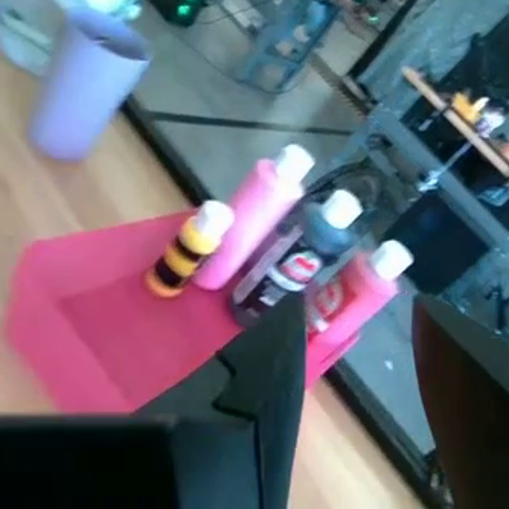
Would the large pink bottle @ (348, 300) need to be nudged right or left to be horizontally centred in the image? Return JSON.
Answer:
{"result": "left"}
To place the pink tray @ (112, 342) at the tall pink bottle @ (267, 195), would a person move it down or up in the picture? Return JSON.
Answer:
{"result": "up"}
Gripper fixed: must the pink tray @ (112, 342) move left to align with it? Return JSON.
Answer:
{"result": false}
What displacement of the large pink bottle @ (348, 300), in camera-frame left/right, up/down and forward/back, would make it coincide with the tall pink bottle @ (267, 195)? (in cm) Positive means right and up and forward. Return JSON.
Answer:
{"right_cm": -6.9, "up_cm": 9.0, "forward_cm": 0.4}
